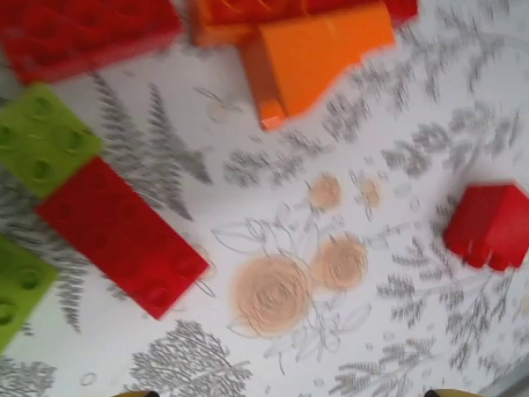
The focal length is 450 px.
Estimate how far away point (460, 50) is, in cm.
25.9
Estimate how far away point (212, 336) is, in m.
0.212
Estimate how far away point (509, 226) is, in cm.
23.9
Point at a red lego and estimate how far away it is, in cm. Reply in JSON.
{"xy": [494, 222], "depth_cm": 23.5}
